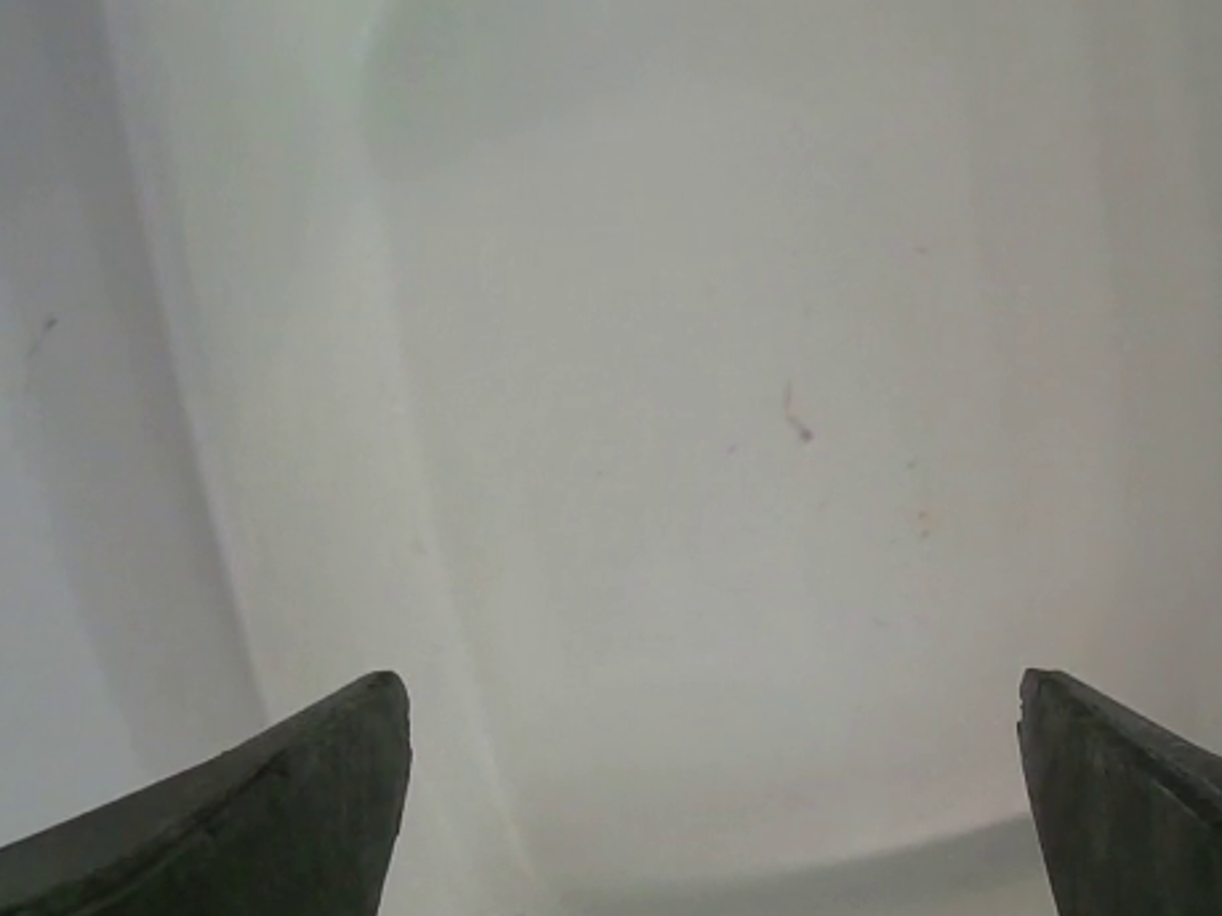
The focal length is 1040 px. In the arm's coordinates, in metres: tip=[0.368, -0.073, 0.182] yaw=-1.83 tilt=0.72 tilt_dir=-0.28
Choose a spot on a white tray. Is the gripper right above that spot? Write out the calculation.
White tray: at (733, 342)
Going straight down, the gripper lands at: (709, 546)
Error right in the image ~ 0.008 m
Error up in the image ~ 0.060 m
Image right, in the arm's axes = (cos(yaw), sin(yaw)) = (cos(-1.83), sin(-1.83)) = (-0.256, -0.967)
Image up, in the arm's axes = (-sin(yaw), cos(yaw)) = (0.967, -0.256)
Move = error right * image right + error up * image up = 0.008 * (-0.256, -0.967) + 0.060 * (0.967, -0.256) = (0.056, -0.023) m
Target = tip + move = (0.368, -0.073) + (0.056, -0.023) = (0.424, -0.096) m
Length of the move = sqrt(0.056**2 + (-0.023)**2) = 0.061 m
Lined up (within 0.02 m)? 0.061 >= 0.02, so no
